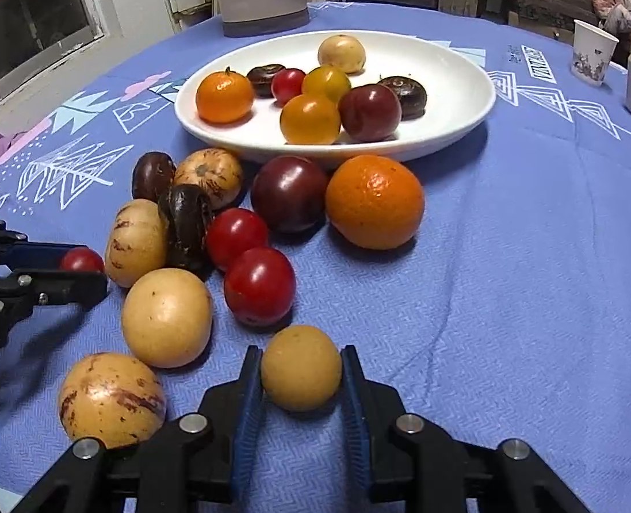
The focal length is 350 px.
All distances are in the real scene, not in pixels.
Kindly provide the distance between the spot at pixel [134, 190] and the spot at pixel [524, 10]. Roughly 145.8 cm.
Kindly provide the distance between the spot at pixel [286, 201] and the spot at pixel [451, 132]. Roughly 10.2 cm.
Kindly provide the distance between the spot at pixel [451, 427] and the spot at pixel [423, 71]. Roughly 31.2 cm.
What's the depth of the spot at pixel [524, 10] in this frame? 91.0 cm or so.
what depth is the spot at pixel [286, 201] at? Roughly 16.3 cm from the viewpoint.
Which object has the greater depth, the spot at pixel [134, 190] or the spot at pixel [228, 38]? The spot at pixel [228, 38] is the more distant one.
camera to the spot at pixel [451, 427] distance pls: I'd say 11.5 cm.
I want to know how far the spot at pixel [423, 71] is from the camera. I'd say 30.1 cm.
